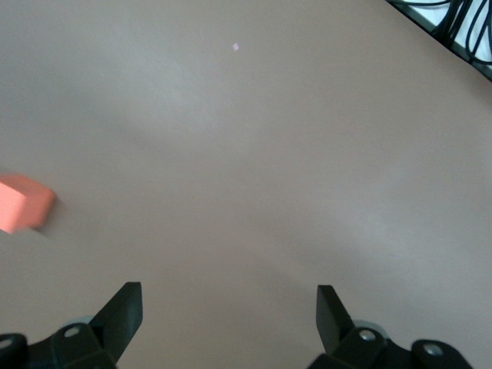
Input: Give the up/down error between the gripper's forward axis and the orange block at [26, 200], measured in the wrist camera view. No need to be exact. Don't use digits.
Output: Twenty-two millimetres up
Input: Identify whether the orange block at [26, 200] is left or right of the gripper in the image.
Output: Left
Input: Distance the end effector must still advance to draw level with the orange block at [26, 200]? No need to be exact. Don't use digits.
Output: Two hundred fifty-four millimetres
